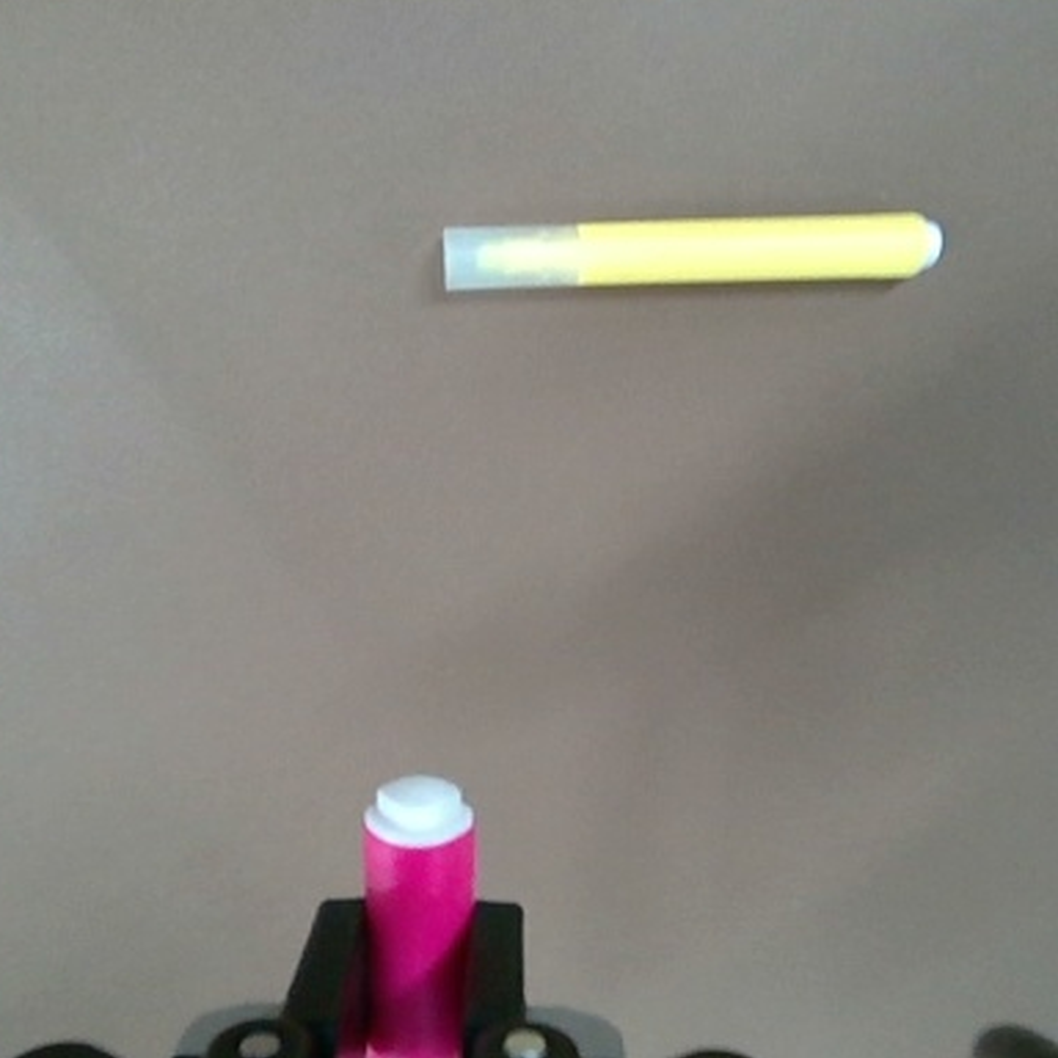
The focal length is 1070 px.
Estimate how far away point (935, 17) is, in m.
0.277
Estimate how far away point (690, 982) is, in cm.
34.5
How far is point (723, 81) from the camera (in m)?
0.276
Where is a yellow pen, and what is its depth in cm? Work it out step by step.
Position in the image: (692, 252)
Edges: (445, 259), (940, 246)
Apparent span = sqrt((940 - 445)^2 + (259 - 246)^2) = 495 px
Real span ≈ 13.3 cm
Depth = focal length * real span / apparent span = 1070 * 13.3 / 495 = 28.7 cm
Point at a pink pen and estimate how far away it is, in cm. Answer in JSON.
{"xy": [417, 1018], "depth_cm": 14.6}
